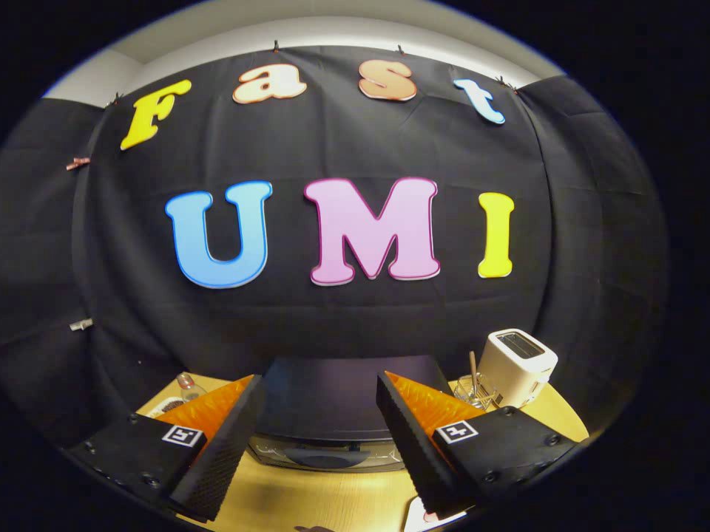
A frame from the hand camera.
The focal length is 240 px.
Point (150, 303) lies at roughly 0.559 m from the camera.
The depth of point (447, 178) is 0.622 m.
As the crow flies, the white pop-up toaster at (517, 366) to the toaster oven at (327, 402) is 0.402 m.
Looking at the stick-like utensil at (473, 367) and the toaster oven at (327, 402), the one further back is the stick-like utensil.
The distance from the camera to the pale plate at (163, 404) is 0.395 m.
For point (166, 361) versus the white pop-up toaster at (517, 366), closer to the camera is the white pop-up toaster at (517, 366).
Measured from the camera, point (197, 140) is 0.508 m away.
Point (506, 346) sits 0.466 m from the camera.
